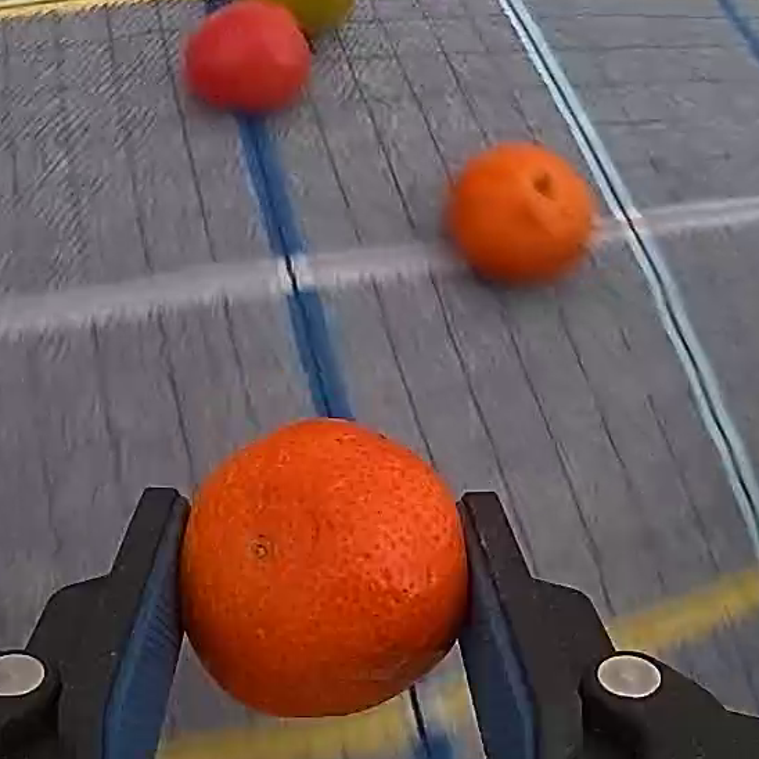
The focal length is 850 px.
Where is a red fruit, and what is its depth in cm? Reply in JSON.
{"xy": [247, 54], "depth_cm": 22.2}
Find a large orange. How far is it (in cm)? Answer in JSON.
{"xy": [323, 567], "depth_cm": 9.3}
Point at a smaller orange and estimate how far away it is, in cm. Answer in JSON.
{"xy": [517, 209], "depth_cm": 20.6}
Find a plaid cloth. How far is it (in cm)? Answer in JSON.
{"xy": [36, 130], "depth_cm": 22.9}
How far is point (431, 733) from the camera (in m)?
0.165
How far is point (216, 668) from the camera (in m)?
0.101
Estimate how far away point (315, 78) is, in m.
0.252
